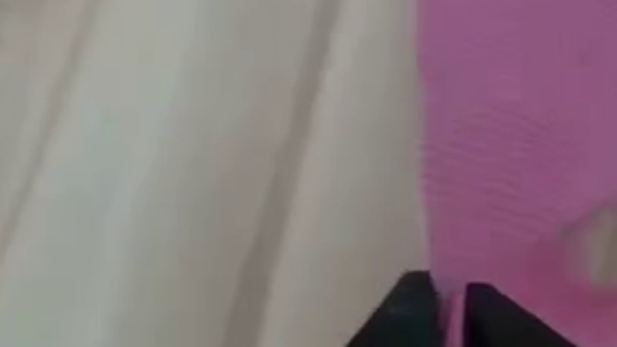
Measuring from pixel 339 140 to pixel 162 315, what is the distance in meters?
0.069

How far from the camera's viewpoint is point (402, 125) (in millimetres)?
198

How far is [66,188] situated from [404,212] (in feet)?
0.325

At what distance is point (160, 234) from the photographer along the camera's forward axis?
0.678ft

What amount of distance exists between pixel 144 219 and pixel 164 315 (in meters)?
0.028

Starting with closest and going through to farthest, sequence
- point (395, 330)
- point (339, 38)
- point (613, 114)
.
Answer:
point (395, 330) → point (613, 114) → point (339, 38)

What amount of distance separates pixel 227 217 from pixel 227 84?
0.128ft

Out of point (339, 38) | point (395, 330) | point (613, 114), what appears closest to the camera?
point (395, 330)

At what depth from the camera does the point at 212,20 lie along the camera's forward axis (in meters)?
0.215

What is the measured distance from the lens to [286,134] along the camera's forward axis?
205 millimetres

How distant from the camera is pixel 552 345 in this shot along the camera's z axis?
0.259 ft

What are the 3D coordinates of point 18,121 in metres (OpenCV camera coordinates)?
(-0.086, -0.016, 0.222)

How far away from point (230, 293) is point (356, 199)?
0.044 meters

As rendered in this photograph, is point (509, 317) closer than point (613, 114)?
Yes

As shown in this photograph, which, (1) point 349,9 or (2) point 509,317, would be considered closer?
(2) point 509,317

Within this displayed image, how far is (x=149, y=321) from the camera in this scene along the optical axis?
0.665ft

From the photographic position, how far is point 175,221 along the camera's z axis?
20.6 cm

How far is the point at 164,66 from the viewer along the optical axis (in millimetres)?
216

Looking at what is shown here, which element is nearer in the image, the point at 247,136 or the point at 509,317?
the point at 509,317

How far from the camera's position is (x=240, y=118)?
208 millimetres

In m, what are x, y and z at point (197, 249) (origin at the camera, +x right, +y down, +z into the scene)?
(-0.031, 0.022, 0.204)

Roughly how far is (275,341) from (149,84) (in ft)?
0.276

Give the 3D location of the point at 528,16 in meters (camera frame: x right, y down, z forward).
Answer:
(0.062, -0.044, 0.192)
